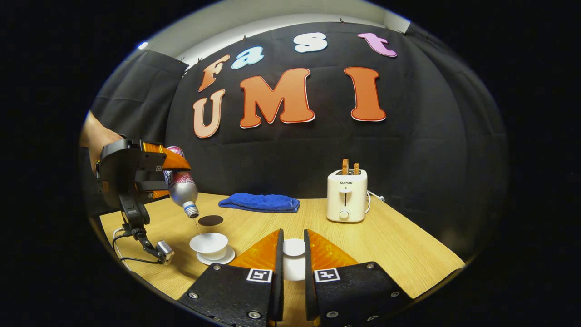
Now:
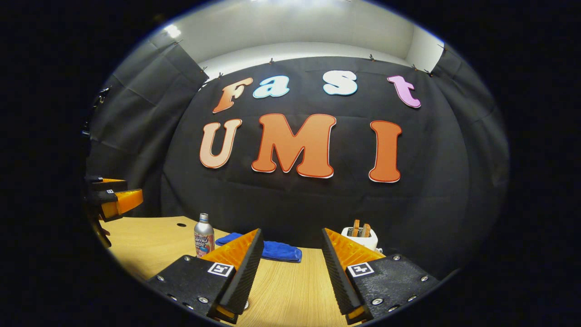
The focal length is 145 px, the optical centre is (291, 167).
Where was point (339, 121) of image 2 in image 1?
[313, 71]
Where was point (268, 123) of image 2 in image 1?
[248, 85]
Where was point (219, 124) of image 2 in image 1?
[205, 99]
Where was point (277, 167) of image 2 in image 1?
[262, 120]
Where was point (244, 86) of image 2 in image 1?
[222, 63]
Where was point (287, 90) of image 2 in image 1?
[261, 56]
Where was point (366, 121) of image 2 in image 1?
[340, 68]
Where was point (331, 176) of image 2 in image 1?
[313, 119]
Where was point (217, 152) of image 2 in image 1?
[208, 122]
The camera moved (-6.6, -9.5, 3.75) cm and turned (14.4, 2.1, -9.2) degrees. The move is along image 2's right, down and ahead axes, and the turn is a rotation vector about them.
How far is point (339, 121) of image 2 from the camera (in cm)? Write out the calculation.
Same point in image 1: (313, 71)
Lens distortion: too large to triangulate
Depth by eye ≈ 57.9 cm
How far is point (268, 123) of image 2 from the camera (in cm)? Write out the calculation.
Same point in image 1: (248, 85)
Lens distortion: too large to triangulate
Depth by eye ≈ 68.6 cm
